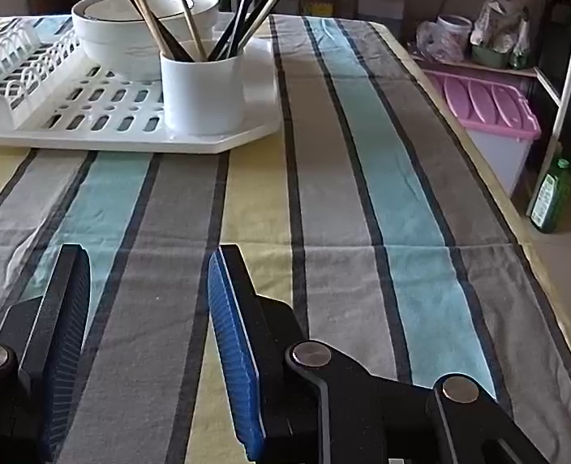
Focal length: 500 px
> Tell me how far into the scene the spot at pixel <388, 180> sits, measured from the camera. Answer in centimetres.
37.4 centimetres from the camera.
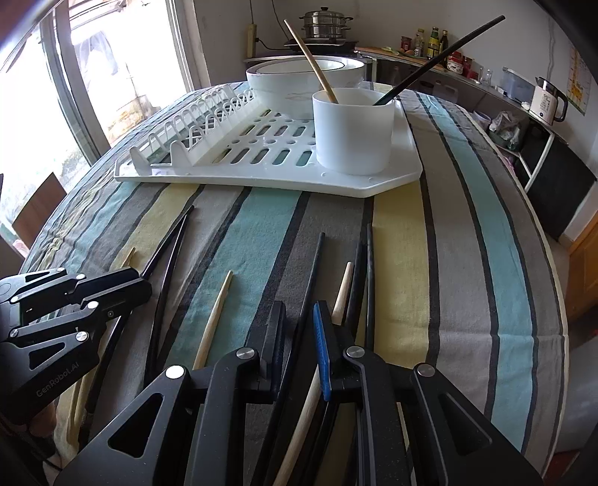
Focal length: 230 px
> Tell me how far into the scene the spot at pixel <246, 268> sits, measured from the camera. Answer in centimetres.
14.7 centimetres from the camera.
